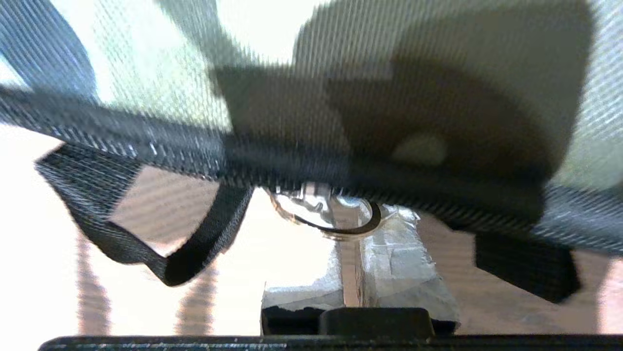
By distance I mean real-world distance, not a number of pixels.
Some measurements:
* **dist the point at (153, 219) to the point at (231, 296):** 8.7 cm.
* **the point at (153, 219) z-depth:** 24.4 cm.
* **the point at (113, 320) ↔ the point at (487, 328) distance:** 30.7 cm.
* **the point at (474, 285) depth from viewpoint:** 23.6 cm.
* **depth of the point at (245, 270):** 24.6 cm.
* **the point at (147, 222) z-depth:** 24.5 cm.
